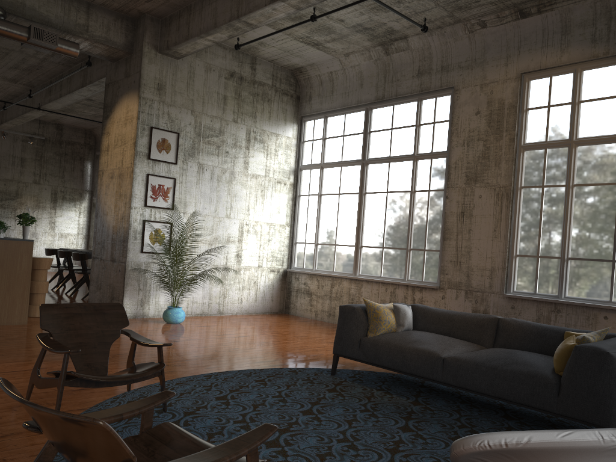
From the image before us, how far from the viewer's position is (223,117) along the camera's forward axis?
34.1ft

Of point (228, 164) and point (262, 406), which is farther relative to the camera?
point (228, 164)

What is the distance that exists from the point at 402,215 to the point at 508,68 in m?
2.94

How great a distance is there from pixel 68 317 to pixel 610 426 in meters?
4.36

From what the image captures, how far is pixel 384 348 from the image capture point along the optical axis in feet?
18.2

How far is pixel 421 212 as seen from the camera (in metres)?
9.37

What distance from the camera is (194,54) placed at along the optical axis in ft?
32.5

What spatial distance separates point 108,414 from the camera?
2.56 meters

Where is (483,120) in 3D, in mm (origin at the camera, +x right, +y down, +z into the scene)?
(2806, -2042, 8532)

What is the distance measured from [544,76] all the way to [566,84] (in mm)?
379

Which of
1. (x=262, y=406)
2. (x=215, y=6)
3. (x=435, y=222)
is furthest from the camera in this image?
(x=435, y=222)

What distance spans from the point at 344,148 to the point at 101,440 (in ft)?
31.1

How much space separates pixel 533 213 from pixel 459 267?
4.74ft

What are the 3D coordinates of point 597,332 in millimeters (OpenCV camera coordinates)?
(2521, 734, 4650)

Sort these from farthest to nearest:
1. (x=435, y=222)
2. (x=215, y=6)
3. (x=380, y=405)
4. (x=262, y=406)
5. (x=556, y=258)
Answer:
(x=435, y=222), (x=215, y=6), (x=556, y=258), (x=380, y=405), (x=262, y=406)

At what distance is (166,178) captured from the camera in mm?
9598

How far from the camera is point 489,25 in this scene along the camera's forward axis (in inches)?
330

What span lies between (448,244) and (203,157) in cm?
480

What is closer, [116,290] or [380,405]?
[380,405]

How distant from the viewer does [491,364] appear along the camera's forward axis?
4716 millimetres

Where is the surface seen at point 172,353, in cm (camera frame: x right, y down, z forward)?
(-168, 131, 665)

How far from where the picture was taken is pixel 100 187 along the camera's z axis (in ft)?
33.3

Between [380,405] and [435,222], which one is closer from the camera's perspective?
[380,405]
